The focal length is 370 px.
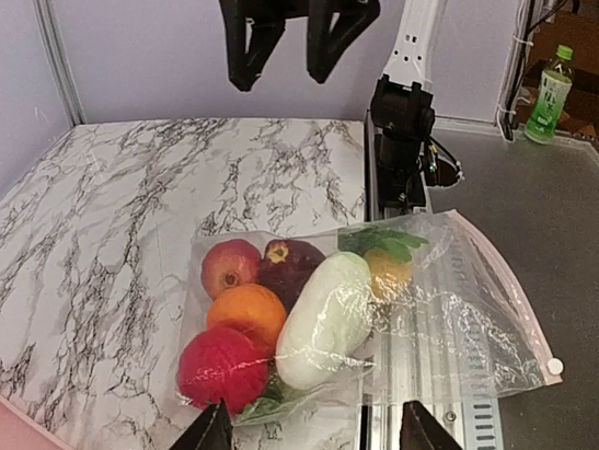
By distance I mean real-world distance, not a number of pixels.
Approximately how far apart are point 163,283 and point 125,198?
0.207 m

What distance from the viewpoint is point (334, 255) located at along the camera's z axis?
1.047 ft

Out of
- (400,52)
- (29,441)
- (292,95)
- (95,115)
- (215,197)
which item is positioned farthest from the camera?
(95,115)

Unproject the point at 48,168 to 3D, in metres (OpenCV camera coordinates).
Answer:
(-0.529, -0.120, 0.653)

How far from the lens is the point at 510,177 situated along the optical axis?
0.559 metres

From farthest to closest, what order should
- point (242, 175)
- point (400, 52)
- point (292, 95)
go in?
point (292, 95) > point (242, 175) > point (400, 52)

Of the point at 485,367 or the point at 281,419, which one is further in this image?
the point at 485,367

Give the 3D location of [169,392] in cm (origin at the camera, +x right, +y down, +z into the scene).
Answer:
(-12.9, 16.4, 32.3)

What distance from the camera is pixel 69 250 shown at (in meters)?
0.473

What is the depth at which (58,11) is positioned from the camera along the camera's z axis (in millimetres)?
632

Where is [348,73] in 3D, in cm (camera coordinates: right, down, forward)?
(9.7, -30.1, 69.3)

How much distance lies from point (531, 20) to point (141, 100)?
84.2cm

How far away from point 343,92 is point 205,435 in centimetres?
72.8

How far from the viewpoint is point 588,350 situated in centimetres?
31.8

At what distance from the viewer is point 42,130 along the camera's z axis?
0.710m

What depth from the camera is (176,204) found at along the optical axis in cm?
53.9

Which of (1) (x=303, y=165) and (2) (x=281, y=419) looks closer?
(2) (x=281, y=419)

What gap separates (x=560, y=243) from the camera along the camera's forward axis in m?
0.443

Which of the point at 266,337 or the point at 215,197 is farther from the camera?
the point at 215,197

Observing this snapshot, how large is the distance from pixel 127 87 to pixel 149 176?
319 mm

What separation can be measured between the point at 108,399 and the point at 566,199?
2.336ft

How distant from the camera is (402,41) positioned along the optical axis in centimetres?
44.2

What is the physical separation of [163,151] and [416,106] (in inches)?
18.02
